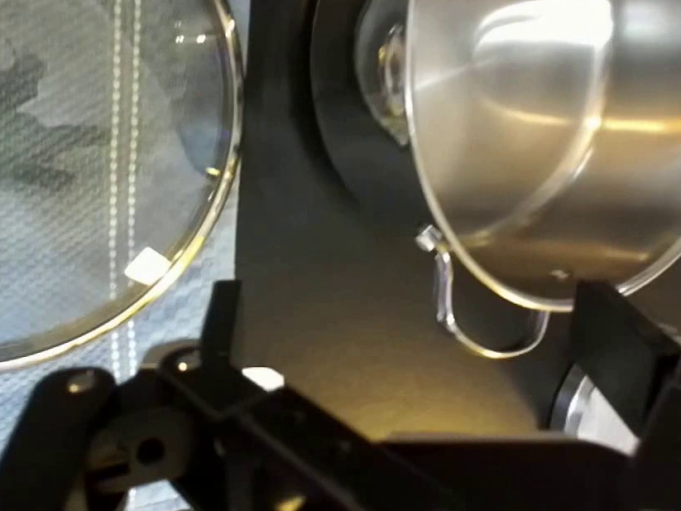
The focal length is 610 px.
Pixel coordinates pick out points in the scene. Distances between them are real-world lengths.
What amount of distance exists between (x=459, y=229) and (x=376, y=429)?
0.486 ft

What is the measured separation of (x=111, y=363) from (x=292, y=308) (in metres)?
0.107

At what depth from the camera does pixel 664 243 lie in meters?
0.368

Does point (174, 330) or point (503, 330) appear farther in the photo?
point (503, 330)

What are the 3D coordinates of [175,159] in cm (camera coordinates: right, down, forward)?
(-8.3, -4.9, 30.1)

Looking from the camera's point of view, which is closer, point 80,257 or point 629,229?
point 80,257

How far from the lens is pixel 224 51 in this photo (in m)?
0.300

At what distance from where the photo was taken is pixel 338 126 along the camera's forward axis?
0.341 m

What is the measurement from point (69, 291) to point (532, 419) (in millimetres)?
384

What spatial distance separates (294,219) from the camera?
1.138 ft

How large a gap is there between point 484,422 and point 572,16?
0.298 metres

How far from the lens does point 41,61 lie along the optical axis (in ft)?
0.856

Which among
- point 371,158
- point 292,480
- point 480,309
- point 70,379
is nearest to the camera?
point 292,480

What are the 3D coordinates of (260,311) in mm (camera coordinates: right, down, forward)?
(-47, 33, 350)

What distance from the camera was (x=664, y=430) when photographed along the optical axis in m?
0.094

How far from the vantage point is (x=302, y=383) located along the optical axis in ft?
1.245

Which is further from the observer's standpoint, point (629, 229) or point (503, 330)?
point (503, 330)

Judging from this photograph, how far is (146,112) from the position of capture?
28.9cm

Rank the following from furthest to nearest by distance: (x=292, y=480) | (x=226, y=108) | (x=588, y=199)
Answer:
(x=588, y=199)
(x=226, y=108)
(x=292, y=480)

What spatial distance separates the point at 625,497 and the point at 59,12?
27.9 centimetres

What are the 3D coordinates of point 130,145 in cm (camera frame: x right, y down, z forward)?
(-10.2, -5.4, 28.8)

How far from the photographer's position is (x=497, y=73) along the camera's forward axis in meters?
0.396

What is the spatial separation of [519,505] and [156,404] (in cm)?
6.3
